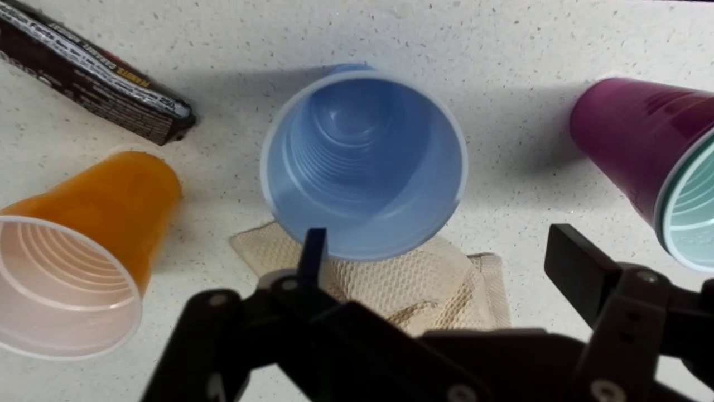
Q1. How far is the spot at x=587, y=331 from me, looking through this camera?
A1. It's roughly 409mm from the lens.

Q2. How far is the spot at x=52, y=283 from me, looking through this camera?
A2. It's roughly 239mm from the lens.

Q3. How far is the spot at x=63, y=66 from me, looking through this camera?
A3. It's roughly 237mm from the lens.

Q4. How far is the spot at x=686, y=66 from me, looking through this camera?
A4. It's roughly 283mm from the lens.

